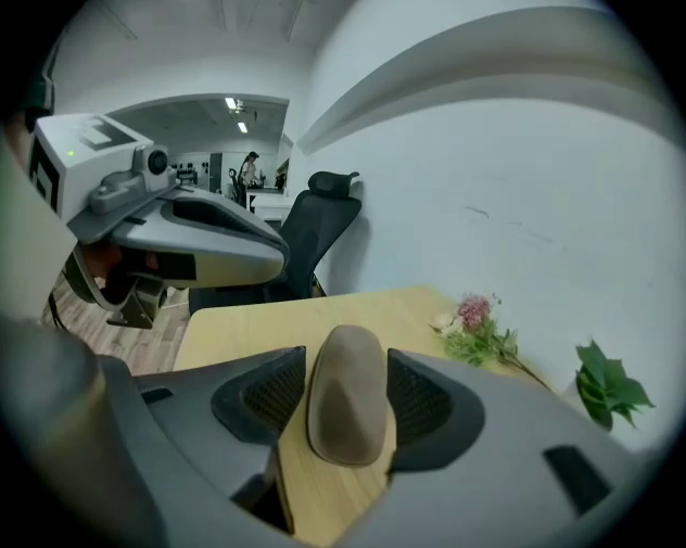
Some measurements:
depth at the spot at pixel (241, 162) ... 424.3 cm
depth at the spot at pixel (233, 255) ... 8.2 cm
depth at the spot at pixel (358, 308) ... 32.7 cm
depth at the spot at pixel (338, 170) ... 103.0 cm
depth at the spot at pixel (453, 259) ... 41.8 cm
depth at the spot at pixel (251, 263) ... 9.1 cm
